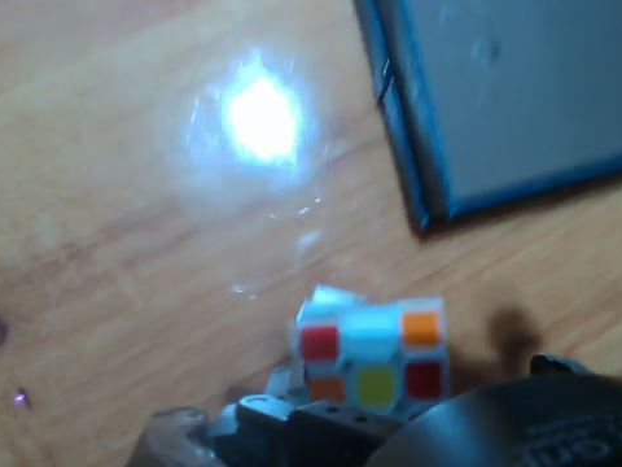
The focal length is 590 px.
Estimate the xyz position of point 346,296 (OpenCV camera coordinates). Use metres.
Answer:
(0.016, 0.028, 0.261)

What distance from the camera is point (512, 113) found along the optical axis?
32.1cm

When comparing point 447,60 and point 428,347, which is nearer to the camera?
point 428,347

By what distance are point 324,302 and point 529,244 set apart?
14.3 cm

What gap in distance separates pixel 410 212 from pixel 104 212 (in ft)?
0.538

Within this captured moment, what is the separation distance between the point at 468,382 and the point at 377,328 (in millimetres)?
133

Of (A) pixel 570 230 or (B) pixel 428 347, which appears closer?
(B) pixel 428 347

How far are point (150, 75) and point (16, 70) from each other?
0.225 feet

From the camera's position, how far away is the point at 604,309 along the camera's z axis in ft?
1.081

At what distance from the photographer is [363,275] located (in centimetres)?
32.1

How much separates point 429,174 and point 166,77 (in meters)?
0.147

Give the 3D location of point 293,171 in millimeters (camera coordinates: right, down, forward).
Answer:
(-9, -33, 317)

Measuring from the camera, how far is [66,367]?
31.1 centimetres

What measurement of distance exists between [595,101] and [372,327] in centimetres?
20.1

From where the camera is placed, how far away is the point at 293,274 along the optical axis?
31.8 centimetres

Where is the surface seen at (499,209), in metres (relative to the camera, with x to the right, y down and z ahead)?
(0.104, -0.013, 0.325)

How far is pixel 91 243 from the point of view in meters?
0.311

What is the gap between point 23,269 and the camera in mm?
309

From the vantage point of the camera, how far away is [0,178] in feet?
1.009

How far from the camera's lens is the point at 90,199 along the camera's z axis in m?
0.310
